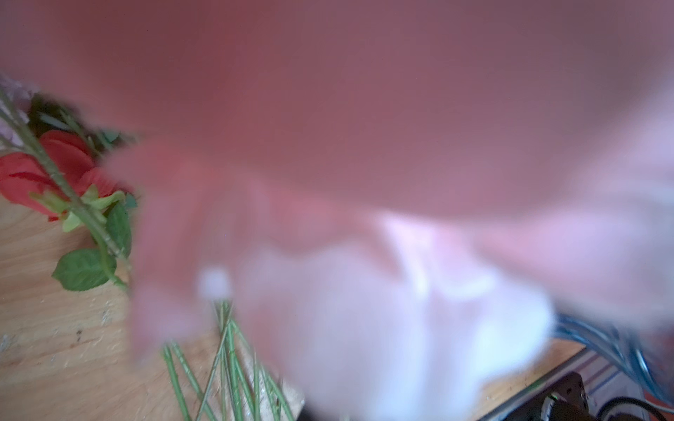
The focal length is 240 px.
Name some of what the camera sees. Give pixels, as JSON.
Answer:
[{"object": "red rose", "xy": [40, 174]}, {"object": "blurred pink bloom", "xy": [365, 146]}]

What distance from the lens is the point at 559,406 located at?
39.9 centimetres

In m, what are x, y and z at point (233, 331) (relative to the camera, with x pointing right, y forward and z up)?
(-0.123, 0.265, -0.136)

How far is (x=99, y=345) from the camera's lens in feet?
0.738

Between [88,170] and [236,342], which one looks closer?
[88,170]

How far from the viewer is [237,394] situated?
25.7 cm

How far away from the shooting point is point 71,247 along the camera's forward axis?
0.743ft

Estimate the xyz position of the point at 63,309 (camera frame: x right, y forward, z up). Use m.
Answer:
(-0.260, 0.219, -0.094)

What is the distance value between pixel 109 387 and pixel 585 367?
743 mm

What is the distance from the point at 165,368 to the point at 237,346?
68 mm

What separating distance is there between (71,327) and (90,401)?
0.213 ft

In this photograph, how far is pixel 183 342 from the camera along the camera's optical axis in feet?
0.813

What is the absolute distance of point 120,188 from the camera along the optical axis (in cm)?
22.2

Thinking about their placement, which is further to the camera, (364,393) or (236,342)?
(236,342)

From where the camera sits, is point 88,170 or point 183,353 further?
point 183,353

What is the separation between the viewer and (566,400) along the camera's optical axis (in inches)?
16.26

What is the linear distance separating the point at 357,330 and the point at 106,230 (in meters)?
0.254

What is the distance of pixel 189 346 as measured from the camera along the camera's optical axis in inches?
9.81
